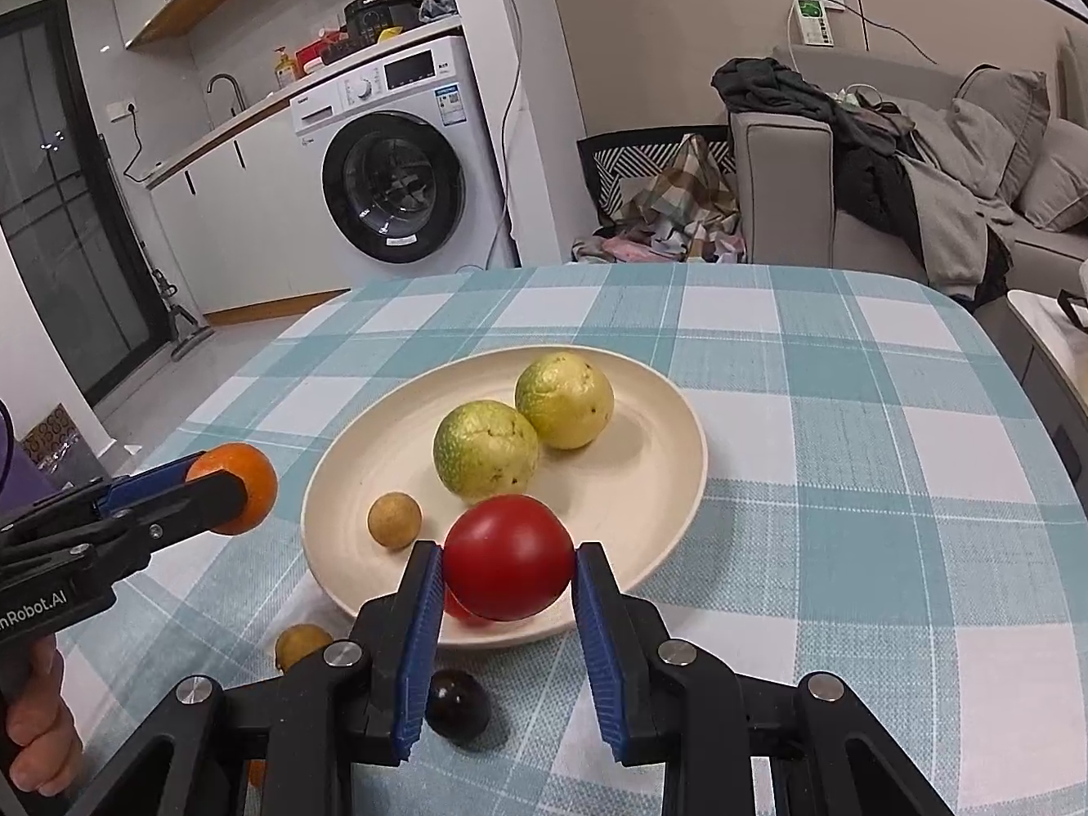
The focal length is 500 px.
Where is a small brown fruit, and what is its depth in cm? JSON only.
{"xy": [394, 520], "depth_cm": 23.1}
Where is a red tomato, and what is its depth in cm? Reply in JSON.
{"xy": [508, 555], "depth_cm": 11.4}
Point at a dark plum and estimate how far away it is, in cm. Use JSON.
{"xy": [457, 702], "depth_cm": 15.6}
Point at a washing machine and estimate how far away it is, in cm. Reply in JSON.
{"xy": [402, 159], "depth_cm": 140.1}
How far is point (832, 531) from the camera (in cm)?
19.5
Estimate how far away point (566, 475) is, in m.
0.260
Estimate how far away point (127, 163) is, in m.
1.697
